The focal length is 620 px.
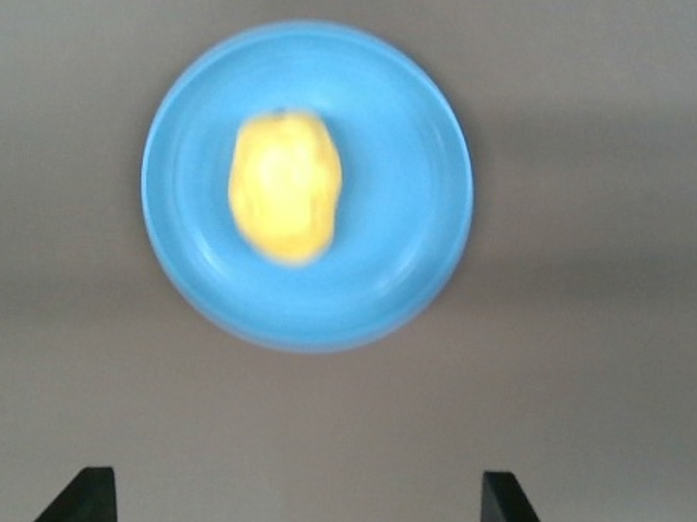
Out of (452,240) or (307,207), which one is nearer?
(307,207)

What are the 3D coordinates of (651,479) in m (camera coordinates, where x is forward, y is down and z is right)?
(0.475, 0.168, 0.232)

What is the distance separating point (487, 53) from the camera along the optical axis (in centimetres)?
36.9

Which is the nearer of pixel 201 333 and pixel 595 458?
pixel 201 333

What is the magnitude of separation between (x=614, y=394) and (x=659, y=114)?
19.9 centimetres

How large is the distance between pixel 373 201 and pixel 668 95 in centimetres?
19.2

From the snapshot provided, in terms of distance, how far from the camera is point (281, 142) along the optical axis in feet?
1.108

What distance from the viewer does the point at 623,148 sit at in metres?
0.389

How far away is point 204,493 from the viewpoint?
478 mm

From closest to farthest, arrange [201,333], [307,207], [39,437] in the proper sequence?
[307,207] < [201,333] < [39,437]

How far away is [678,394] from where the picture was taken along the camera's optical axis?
1.475 ft

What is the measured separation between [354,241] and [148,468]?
0.240 meters

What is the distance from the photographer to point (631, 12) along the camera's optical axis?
361mm

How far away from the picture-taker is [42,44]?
0.365 meters

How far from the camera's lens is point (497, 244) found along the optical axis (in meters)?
0.410

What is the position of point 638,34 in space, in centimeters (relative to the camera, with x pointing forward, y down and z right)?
(36.5, -13.4, 17.2)

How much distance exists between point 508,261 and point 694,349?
0.504ft

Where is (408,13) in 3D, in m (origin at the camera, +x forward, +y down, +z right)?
(0.361, -0.144, 0.035)

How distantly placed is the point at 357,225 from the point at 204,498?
0.824ft

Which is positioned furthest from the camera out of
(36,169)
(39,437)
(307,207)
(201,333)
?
(39,437)

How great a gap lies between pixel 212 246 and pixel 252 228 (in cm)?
5.6

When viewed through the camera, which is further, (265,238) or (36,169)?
(36,169)

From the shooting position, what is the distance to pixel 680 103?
0.379m
